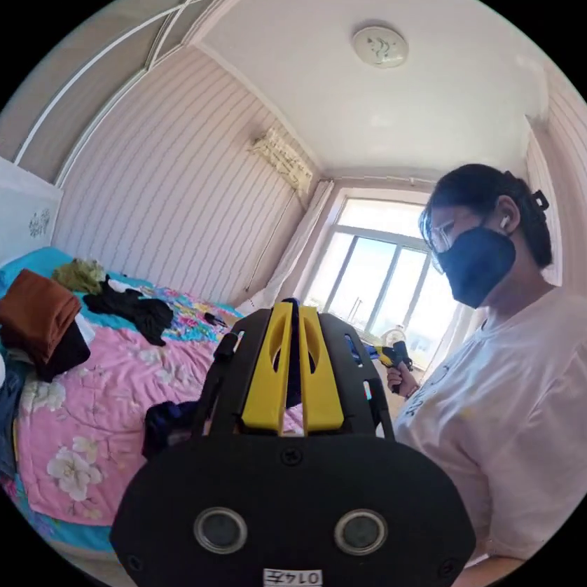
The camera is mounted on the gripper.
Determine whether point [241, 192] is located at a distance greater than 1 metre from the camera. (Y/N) Y
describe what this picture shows A masked person in a white top stands beside a bed with clothes piled on it, seen past a black and yellow gripper in a bright room with a window.
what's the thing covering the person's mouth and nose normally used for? Filtering breath and limiting the spread of germs or dust
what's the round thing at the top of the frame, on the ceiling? A ceiling light
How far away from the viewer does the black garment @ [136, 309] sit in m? About 0.94 metres.
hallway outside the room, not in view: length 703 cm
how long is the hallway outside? The hallway is 703 cm long.
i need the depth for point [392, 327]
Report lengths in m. I'd say 1.89 metres.
